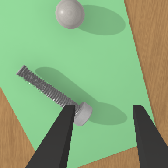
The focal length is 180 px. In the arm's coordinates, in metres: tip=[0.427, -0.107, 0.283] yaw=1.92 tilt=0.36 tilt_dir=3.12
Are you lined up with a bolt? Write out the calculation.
Bolt: pixel (57, 95)
Spot straight below the gripper: (88, 59)
Gap right in the picture ≈ -0.051 m
Gap up in the picture ≈ -0.052 m
Picture right, in the arm's axes = (cos(yaw), sin(yaw)) = (cos(1.92), sin(1.92)) = (-0.342, 0.940)
Picture up, in the arm's axes = (-sin(yaw), cos(yaw)) = (-0.940, -0.342)
Move = gap right × picture right + gap up × picture up = -0.051 × (-0.342, 0.940) + (-0.052) × (-0.940, -0.342) = (0.066, -0.030) m
Target = tip + move = (0.427, -0.107) + (0.066, -0.030) = (0.493, -0.137) m
Length of the move = √(0.066² + (-0.030)²) = 0.072 m
Lined up (within 0.02 m)? 0.072 ≥ 0.02, so no
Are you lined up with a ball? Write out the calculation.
Ball: pixel (70, 13)
Spot straight below the gripper: (88, 59)
Gap right in the picture ≈ -0.025 m
Gap up in the picture ≈ 0.065 m
Picture right, in the arm's axes = (cos(yaw), sin(yaw)) = (cos(1.92), sin(1.92)) = (-0.342, 0.940)
Picture up, in the arm's axes = (-sin(yaw), cos(yaw)) = (-0.940, -0.342)
Move = gap right × picture right + gap up × picture up = -0.025 × (-0.342, 0.940) + 0.065 × (-0.940, -0.342) = (-0.053, -0.046) m
Target = tip + move = (0.427, -0.107) + (-0.053, -0.046) = (0.374, -0.153) m
Length of the move = √((-0.053)² + (-0.046)²) = 0.070 m
Lined up (within 0.02 m)? 0.070 ≥ 0.02, so no
